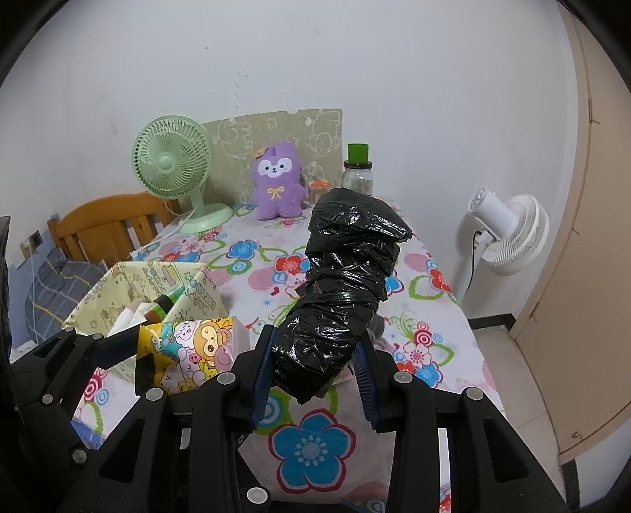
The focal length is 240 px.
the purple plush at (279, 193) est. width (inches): 4.9
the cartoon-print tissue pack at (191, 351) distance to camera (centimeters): 11.7
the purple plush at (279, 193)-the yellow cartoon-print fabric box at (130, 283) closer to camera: yellow cartoon-print fabric box
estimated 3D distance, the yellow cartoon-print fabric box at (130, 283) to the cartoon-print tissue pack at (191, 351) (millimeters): 322
